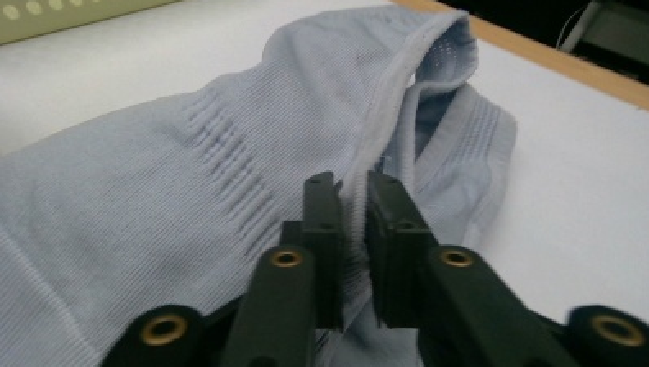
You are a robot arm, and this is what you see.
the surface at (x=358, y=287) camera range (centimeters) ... 10.0
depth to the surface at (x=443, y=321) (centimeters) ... 6.1
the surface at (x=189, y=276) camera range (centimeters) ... 11.5
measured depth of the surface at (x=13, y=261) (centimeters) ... 10.3
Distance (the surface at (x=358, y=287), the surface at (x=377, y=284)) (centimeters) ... 1.9
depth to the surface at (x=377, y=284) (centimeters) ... 8.2
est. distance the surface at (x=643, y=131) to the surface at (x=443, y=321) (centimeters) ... 31.8
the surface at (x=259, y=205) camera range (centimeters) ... 13.0
